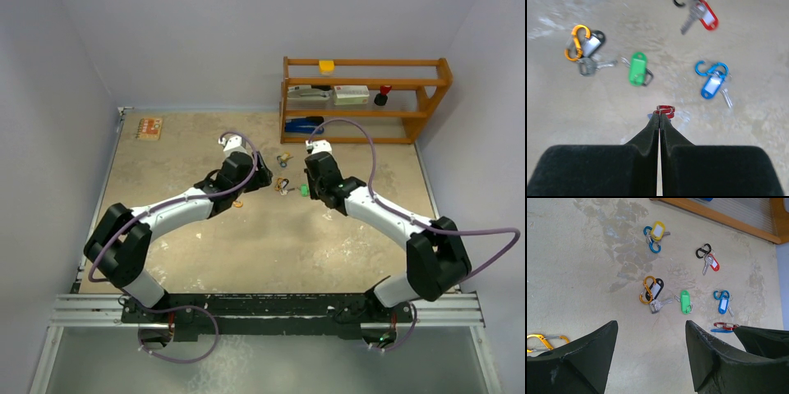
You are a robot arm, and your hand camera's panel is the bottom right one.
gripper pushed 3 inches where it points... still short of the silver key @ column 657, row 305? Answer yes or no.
Yes.
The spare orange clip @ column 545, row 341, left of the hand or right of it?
Left.
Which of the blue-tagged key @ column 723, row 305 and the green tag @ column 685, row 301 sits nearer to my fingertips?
The green tag.
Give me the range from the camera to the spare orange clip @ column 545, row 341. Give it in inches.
8.0 inches.
